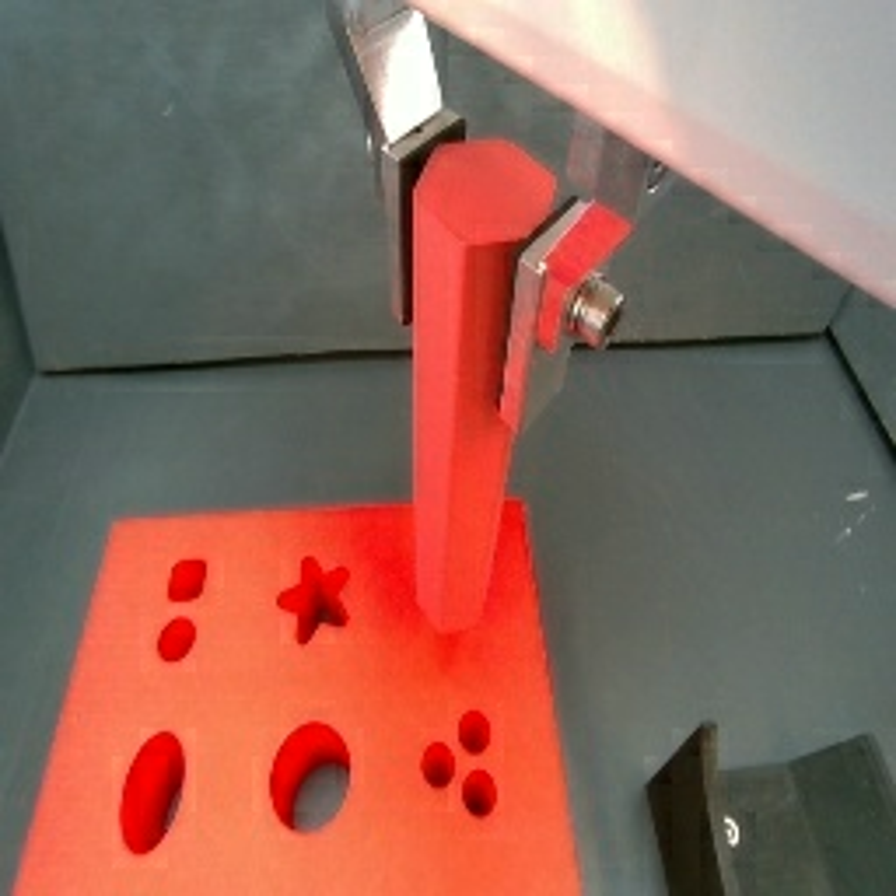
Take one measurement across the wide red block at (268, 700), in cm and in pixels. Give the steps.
Real span ≈ 22.7 cm
Edges: (68, 700), (551, 700)
Apparent span = 551 - 68 = 483 px
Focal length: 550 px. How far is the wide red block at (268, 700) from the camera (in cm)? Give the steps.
Depth = focal length × real span / apparent span = 550 × 22.7 / 483 = 25.8 cm
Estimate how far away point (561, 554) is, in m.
0.353
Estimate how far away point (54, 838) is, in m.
0.227
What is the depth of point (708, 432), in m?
0.405
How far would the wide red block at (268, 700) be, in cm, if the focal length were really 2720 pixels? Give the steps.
Depth = focal length × real span / apparent span = 2720 × 22.7 / 483 = 127.8 cm
